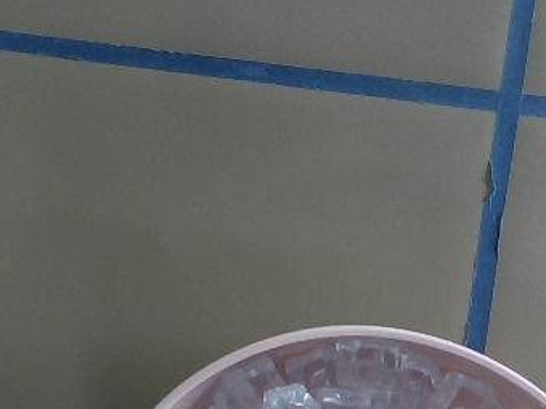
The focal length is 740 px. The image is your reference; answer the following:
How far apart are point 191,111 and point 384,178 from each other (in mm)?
100

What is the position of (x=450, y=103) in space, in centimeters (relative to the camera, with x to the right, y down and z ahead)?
(8.5, -4.8, 35.6)

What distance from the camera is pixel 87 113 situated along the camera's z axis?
36.7 centimetres

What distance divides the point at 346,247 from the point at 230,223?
0.057m

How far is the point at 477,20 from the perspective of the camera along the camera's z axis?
0.354 metres

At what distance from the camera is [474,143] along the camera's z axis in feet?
1.166

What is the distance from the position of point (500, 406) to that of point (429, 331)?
58mm

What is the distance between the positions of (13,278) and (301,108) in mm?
167

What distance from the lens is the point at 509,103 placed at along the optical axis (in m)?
0.354

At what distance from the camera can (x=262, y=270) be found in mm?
363

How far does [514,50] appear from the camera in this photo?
0.353m

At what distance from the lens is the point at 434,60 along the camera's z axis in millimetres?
355

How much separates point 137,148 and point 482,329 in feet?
0.617

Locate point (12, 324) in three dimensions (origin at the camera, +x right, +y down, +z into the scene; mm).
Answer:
(-131, 61, 372)

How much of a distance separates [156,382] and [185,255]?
64 mm

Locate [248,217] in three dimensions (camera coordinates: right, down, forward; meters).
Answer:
(-0.012, 0.006, 0.363)

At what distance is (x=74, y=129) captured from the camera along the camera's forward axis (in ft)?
1.205

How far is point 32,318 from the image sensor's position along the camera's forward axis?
14.61 inches
